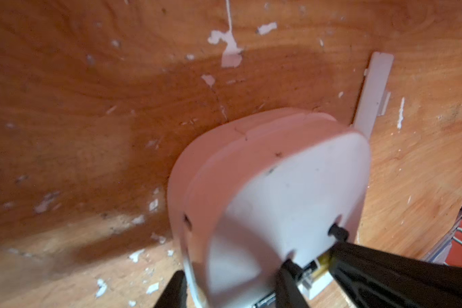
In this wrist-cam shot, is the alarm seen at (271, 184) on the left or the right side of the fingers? Right.
